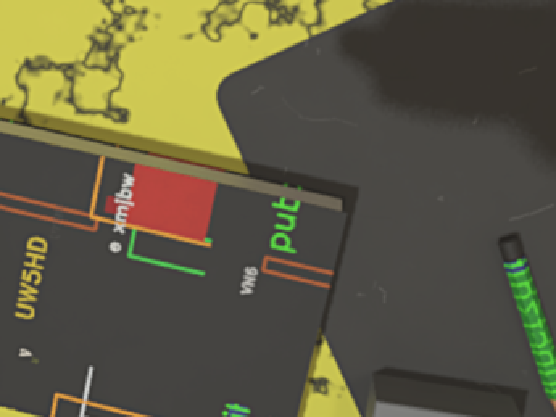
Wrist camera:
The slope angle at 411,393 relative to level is 90°.
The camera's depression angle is 77°.
